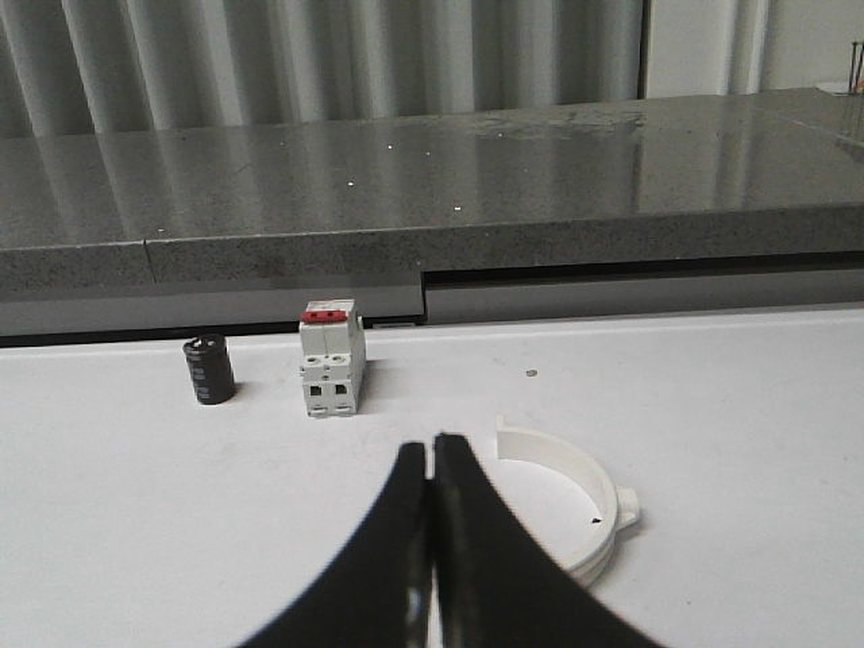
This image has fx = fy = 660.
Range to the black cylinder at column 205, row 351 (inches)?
About 19.2in.
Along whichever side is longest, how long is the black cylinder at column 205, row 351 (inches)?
Probably 2.1in.
